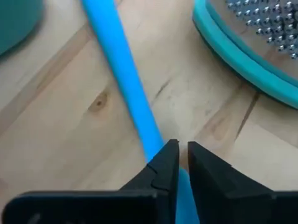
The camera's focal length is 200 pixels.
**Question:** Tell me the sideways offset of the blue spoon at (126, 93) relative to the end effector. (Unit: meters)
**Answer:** left 0.034 m

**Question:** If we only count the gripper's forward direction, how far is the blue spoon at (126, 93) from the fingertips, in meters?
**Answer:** 0.030 m

